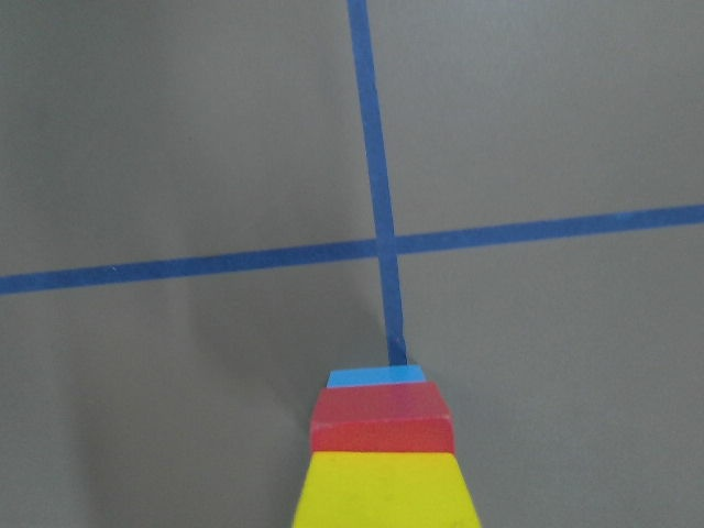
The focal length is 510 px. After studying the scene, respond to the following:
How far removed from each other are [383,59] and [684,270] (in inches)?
7.65

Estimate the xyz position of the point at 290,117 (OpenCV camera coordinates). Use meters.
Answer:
(-0.032, -0.079, 0.269)

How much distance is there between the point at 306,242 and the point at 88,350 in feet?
0.434

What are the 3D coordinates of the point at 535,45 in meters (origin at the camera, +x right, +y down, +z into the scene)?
(0.095, -0.115, 0.265)

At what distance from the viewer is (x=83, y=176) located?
27.2cm

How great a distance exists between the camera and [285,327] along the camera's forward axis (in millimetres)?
275

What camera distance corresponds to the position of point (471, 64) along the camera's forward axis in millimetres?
267

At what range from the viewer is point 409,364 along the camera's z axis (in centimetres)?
27.5

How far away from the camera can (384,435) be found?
0.587 feet

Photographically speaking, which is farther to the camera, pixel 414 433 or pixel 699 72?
pixel 699 72

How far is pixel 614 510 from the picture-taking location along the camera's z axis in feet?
0.908

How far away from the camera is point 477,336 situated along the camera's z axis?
27.4 centimetres

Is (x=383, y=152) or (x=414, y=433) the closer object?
(x=414, y=433)

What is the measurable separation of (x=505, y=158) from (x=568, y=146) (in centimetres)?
3.3

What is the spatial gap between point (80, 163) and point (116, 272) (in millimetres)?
61

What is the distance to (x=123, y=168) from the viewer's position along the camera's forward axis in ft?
0.892

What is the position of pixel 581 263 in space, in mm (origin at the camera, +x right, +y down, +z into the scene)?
(122, -1, 271)

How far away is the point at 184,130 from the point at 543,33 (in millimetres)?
195

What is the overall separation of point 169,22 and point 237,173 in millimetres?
86

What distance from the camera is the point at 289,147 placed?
0.270 meters
